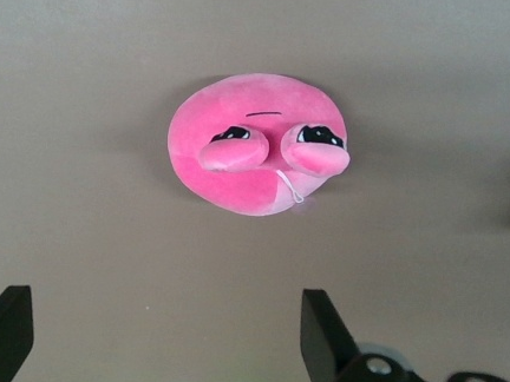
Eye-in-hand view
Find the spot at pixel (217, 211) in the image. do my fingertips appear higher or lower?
In the image, the fingertips appear lower than the spot at pixel (217, 211).
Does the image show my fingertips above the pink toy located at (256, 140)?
No.
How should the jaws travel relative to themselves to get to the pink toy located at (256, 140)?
It needs 2.4 in to the right, 1.8 in up and 9.0 in forward.
